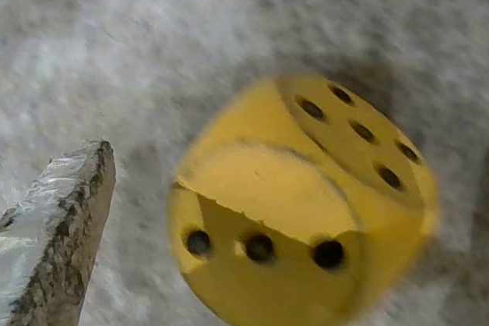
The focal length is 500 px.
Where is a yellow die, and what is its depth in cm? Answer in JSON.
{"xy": [298, 207], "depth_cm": 9.5}
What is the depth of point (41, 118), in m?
0.18
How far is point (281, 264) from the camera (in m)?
0.10
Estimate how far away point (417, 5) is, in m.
0.12
